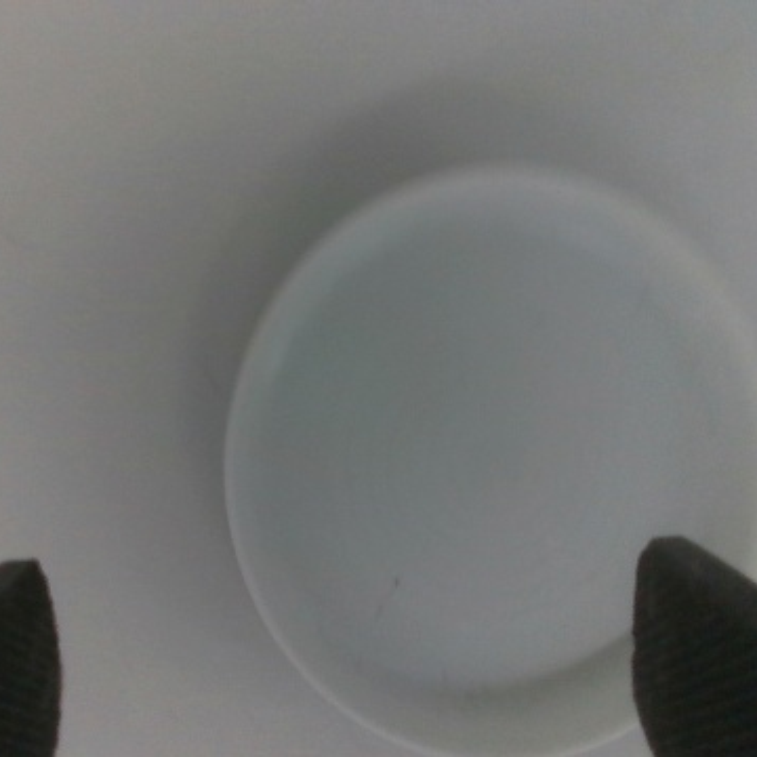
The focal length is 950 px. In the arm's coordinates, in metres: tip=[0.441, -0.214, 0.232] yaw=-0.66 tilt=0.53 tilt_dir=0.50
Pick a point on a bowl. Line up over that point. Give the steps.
Bowl: at (503, 455)
Spot straight below the gripper: (202, 548)
Offset right in the picture ~ 0.103 m
Offset up in the picture ~ 0.028 m
Picture right, in the arm's axes = (cos(yaw), sin(yaw)) = (cos(-0.66), sin(-0.66)) = (0.790, -0.613)
Picture up, in the arm's axes = (-sin(yaw), cos(yaw)) = (0.613, 0.790)
Move = offset right * picture right + offset up * picture up = 0.103 * (0.790, -0.613) + 0.028 * (0.613, 0.790) = (0.099, -0.041) m
New position = tip + move = (0.441, -0.214) + (0.099, -0.041) = (0.540, -0.255) m
Length of the move = sqrt(0.099**2 + (-0.041)**2) = 0.107 m
Already lined up (within 0.02 m)? 0.107 >= 0.02, so no
